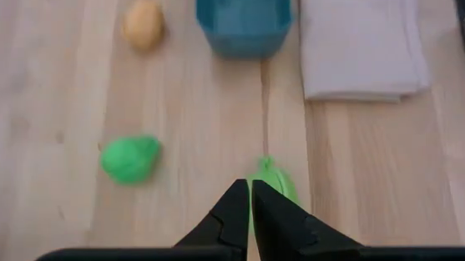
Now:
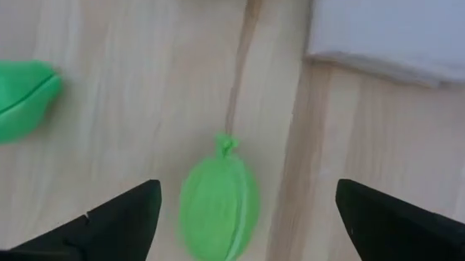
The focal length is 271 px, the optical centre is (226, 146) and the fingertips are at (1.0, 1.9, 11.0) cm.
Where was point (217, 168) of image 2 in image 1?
[263, 177]
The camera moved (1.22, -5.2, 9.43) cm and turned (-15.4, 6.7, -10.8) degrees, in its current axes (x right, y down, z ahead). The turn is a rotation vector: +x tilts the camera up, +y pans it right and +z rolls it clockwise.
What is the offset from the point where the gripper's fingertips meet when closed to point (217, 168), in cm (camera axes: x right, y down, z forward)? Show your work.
Match in image 1: (263, 177)
Lens distortion: small
Corrected for the turn = (263, 177) rotated by (15.4, -6.7, 10.8) degrees = (232, 107)
Parallax in y = 107 − 168 = -61 px
Pixels from centre = 107 − 146 = -39 px
Depth = (focal length × move down − pixels from centre × move ahead) / parallax = (271 × (-5.2) − (-39) × 9.43) / (-61) = (-1409.2 − (-367.77)) / (-61) = -1041.43 / (-61) = 17.1 cm
Right of the camera = (x − centre x) × depth / focal length = (217 − 226) × 17.1 / 271 = -0.6 cm
Down from the camera = (y − centre y) × depth / focal length = (168 − 146) × 17.1 / 271 = 1.4 cm
Offset = (right, down, depth) − fingertips = (-0.6, 1.4, 17.1) − (1.0, 1.9, 11.0) = (-1.6, -0.5, 6.1) cm
If I closed now, would that point be between the fingertips? no
